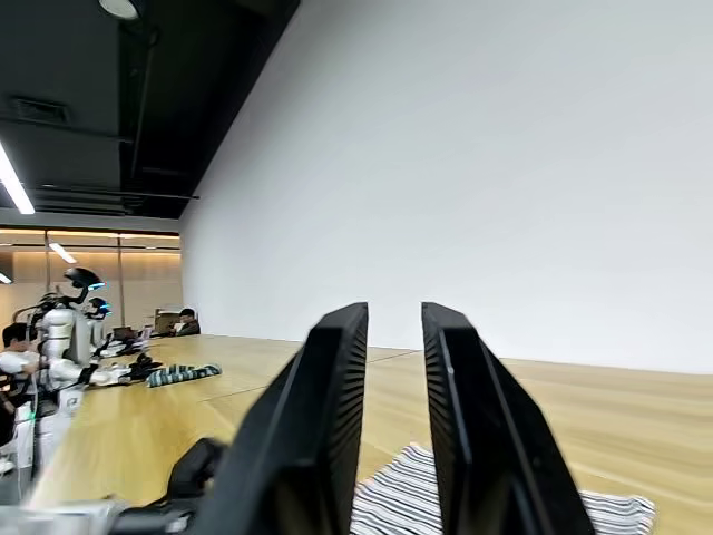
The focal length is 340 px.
Question: How do the spot at pixel x=358, y=234 and the spot at pixel x=128, y=463 compare, which is closer to the camera? Use a full sentence.
Answer: When the spot at pixel x=358, y=234 and the spot at pixel x=128, y=463 are compared by distance to the camera, the closer is the spot at pixel x=128, y=463.

Question: Say the depth of the spot at pixel x=554, y=229. Use a full sentence.
Answer: The scene depth at the spot at pixel x=554, y=229 is 698 mm.

Question: 400 mm: is the spot at pixel x=556, y=290 farther than that from the camera? Reply YES or NO.
Answer: YES.

Question: Please tell me the depth of the spot at pixel x=275, y=190 as seen from the camera. Use a full sentence.
Answer: The depth of the spot at pixel x=275, y=190 is 1713 mm.

Question: Determine whether the spot at pixel x=535, y=486 or the spot at pixel x=662, y=17 is closer to the camera. Use a full sentence.
Answer: Of the spot at pixel x=535, y=486 and the spot at pixel x=662, y=17, nearest the camera position is the spot at pixel x=535, y=486.

Question: need distance the spot at pixel x=556, y=290 to the spot at pixel x=662, y=17
Use a full sentence.
Answer: Measured point to point, the spot at pixel x=556, y=290 and the spot at pixel x=662, y=17 are 505 mm apart.

Question: Now find how far the spot at pixel x=275, y=190 is from the spot at pixel x=128, y=463. Use a full sentence.
Answer: distance from the spot at pixel x=128, y=463 to the spot at pixel x=275, y=190 is roughly 1448 mm

